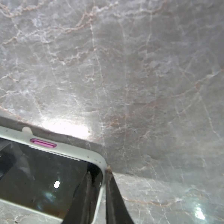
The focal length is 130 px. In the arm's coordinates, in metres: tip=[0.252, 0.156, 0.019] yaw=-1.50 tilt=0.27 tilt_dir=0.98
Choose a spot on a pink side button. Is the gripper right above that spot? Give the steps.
Pink side button: at (42, 143)
Spot straight below the gripper: (96, 178)
Offset right in the image ~ -0.044 m
Offset up in the image ~ 0.021 m
Image right, in the arm's axes = (cos(yaw), sin(yaw)) = (cos(-1.50), sin(-1.50)) = (0.071, -0.997)
Image up, in the arm's axes = (-sin(yaw), cos(yaw)) = (0.997, 0.071)
Move = offset right * image right + offset up * image up = -0.044 * (0.071, -0.997) + 0.021 * (0.997, 0.071) = (0.018, 0.045) m
Goal = tip + move = (0.252, 0.156) + (0.018, 0.045) = (0.270, 0.201) m
Distance to move = sqrt(0.018**2 + 0.045**2) = 0.048 m
Lined up (within 0.02 m)? 0.048 >= 0.02, so no
